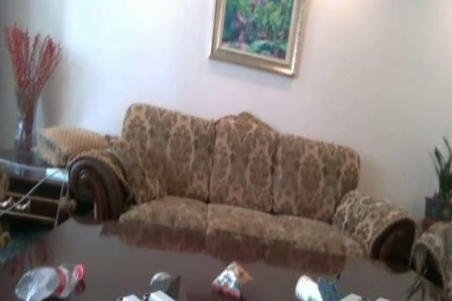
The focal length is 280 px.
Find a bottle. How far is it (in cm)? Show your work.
Pixel: (40, 284)
Edges: (14, 291), (85, 275)
Apparent span = sqrt((85 - 14)**2 + (291 - 275)**2) = 73 px
Actual span ~ 18.6 cm
Depth = focal length * actual span / apparent span = 280 * 18.6 / 73 = 71.3 cm
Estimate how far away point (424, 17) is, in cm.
270.4
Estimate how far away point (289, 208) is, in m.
2.398
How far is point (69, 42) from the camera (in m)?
2.464
